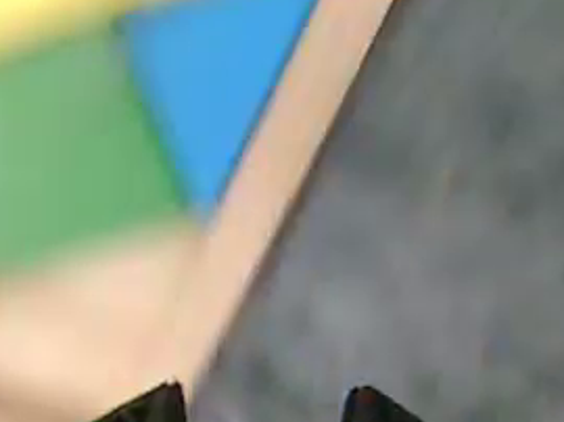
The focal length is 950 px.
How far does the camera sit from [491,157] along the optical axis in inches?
6.23

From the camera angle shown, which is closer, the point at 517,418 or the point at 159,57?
the point at 159,57

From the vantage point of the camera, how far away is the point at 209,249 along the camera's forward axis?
0.158 m

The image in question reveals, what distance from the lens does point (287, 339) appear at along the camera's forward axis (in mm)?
169

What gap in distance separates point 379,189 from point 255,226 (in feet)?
0.071

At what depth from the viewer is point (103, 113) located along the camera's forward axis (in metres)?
0.151

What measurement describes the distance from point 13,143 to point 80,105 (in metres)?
0.013

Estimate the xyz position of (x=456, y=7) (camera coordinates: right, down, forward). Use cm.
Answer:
(2.7, -3.1, 15.0)

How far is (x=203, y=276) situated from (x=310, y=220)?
20mm

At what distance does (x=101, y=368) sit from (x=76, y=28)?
0.196 feet

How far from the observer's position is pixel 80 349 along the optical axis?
165 millimetres

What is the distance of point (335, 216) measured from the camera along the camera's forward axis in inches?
6.34

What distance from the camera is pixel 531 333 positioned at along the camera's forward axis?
0.169 metres

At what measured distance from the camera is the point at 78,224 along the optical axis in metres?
0.157

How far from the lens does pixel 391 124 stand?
6.13 inches

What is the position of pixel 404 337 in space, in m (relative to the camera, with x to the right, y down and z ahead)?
(0.022, 0.023, 0.169)

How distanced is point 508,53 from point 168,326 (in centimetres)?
7.2

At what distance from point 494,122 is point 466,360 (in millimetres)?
44

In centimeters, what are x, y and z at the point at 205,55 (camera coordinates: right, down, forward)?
(-1.2, -2.4, 14.8)
